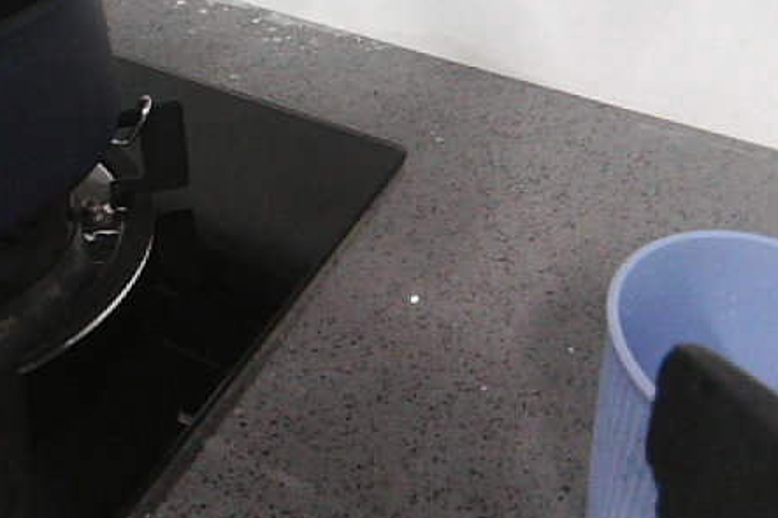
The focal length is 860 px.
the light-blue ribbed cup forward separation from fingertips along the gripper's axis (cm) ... 12.7
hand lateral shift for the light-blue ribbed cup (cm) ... 12.6 to the right
